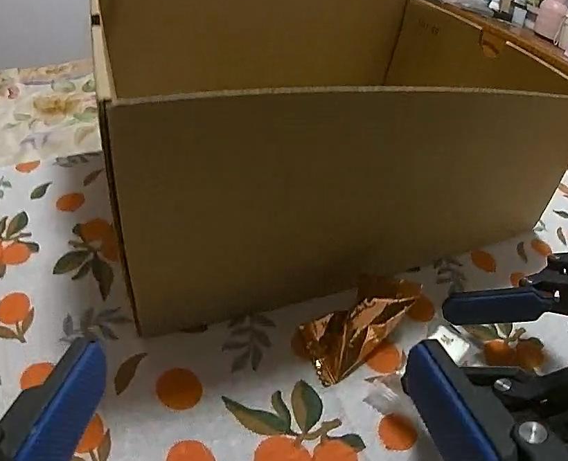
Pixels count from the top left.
Please tell me the depth of the spot at pixel (53, 85) as seen from the camera. No need to be exact. Reply in plain English. The spot at pixel (53, 85) lies at roughly 39 in from the camera.
Depth reading at the spot at pixel (414, 223)? No need to be exact. Reply in plain English. The photo places the spot at pixel (414, 223) at a depth of 9 in.
Tell me how far into the scene the spot at pixel (80, 87) sits, measured from the camera. No need to be exact. Reply in plain English. Measured from the camera, the spot at pixel (80, 87) is 40 in away.
Calculate the distance from the spot at pixel (414, 223) to the spot at pixel (442, 16). No need to be exact. Reply in plain English. The straight-line distance between the spot at pixel (414, 223) and the spot at pixel (442, 16) is 10 in.
The spot at pixel (267, 226): less than 5 in from camera? True or false? false
depth from camera for the spot at pixel (11, 209)
No need to be exact. Reply in plain English. Along the camera's viewing axis, the spot at pixel (11, 209) is 10 in out.
